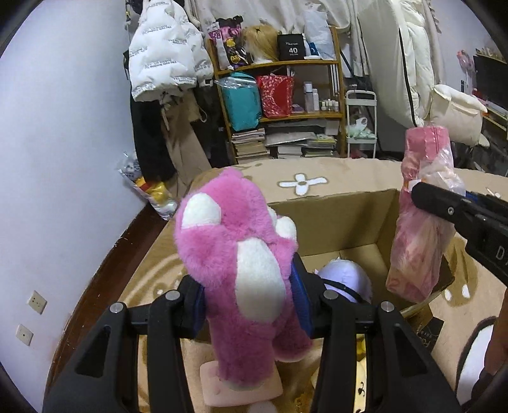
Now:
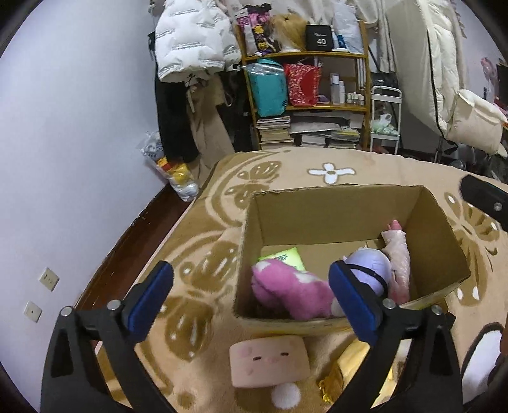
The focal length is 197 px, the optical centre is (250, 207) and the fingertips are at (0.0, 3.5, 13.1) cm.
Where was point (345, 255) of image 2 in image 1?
[317, 269]
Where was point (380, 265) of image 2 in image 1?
[350, 277]
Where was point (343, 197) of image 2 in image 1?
[310, 209]
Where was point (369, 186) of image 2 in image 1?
[336, 196]
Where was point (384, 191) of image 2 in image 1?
[353, 199]
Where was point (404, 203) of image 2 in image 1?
[375, 209]
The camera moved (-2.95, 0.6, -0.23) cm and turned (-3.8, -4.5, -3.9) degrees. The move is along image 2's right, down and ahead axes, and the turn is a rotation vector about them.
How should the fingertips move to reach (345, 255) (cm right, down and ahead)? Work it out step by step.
In image 1: (317, 269)
Lens distortion: too large to triangulate
Depth ≈ 25.8 cm
Right of the camera ≈ 13.9 cm
Down from the camera ≈ 7.1 cm
Offset = (right, down, depth) − fingertips = (13.9, 7.1, 25.8) − (0.0, 3.5, 13.1) = (13.9, 3.6, 12.7) cm
Between the fingers? no
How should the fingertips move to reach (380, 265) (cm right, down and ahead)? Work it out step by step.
In image 1: (350, 277)
Lens distortion: too large to triangulate
Depth ≈ 18.7 cm
Right of the camera ≈ 15.3 cm
Down from the camera ≈ 6.8 cm
Offset = (right, down, depth) − fingertips = (15.3, 6.8, 18.7) − (0.0, 3.5, 13.1) = (15.3, 3.3, 5.6) cm
Between the fingers? no
